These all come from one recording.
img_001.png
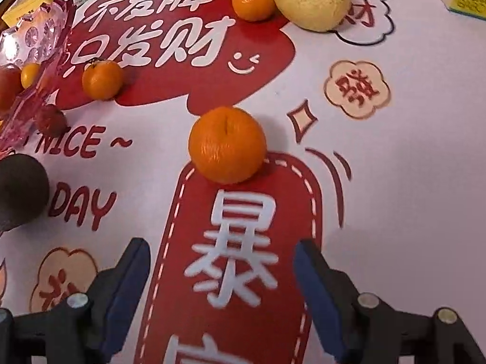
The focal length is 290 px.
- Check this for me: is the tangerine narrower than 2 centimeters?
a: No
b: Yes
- a
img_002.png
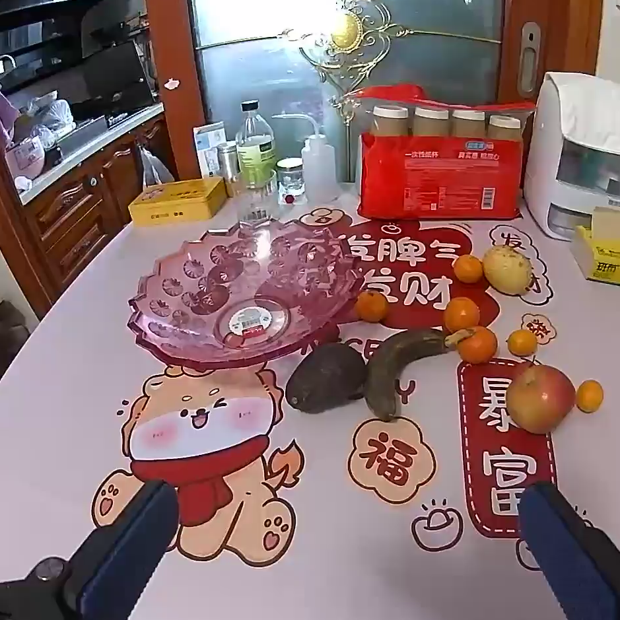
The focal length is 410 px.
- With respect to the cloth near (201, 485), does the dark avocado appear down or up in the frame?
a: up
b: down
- a
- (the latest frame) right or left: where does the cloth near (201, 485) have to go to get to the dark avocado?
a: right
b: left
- a
